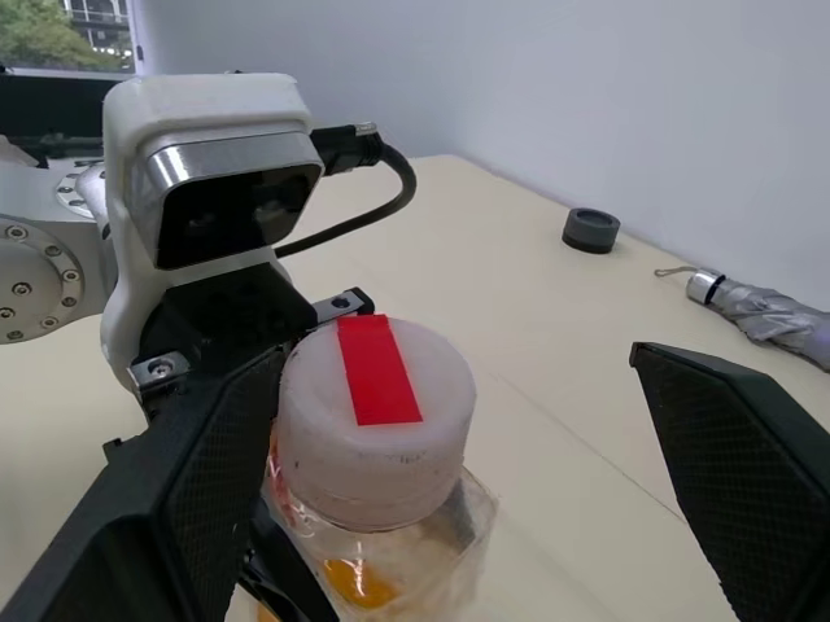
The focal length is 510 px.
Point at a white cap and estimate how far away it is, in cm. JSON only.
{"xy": [370, 478], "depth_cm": 9.5}
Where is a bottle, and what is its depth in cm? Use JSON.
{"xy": [379, 504], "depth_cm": 9.9}
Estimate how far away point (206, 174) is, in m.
0.112
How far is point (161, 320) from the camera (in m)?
0.157
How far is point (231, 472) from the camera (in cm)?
7.3
